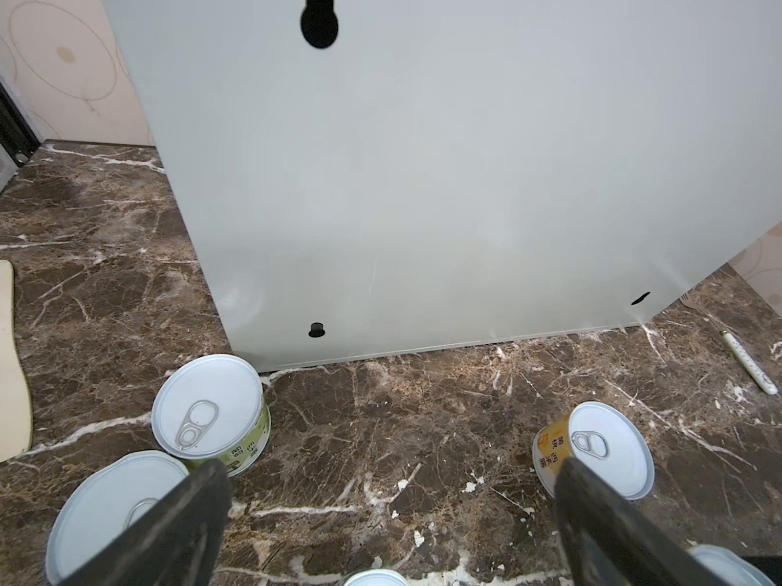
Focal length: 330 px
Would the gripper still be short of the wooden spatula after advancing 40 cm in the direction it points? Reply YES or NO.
NO

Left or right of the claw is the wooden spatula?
Left

